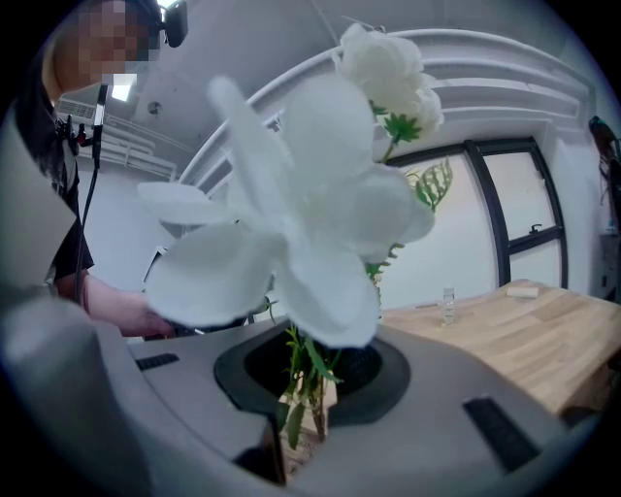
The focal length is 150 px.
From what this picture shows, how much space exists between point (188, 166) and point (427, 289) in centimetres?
223.6

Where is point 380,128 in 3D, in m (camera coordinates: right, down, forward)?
(0.463, -0.794, 0.783)

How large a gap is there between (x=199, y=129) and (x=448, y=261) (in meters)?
3.544

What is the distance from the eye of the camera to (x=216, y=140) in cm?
81.7

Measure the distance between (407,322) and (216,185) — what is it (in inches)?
74.84

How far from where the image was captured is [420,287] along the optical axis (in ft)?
3.060

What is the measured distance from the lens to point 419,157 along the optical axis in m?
0.905

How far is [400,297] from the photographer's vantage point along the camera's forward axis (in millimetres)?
1005

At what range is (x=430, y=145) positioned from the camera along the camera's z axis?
31.89 inches

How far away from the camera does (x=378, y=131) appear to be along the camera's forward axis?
79.1cm

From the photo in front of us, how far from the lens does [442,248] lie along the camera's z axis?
870 millimetres

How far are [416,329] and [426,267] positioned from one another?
2.123 feet

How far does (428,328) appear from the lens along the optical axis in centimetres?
44.2

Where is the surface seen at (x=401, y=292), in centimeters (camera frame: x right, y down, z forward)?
(68.3, 36.3, 99.9)

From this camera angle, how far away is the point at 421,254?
0.947 meters

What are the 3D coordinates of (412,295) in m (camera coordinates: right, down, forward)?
(0.764, 0.381, 0.957)
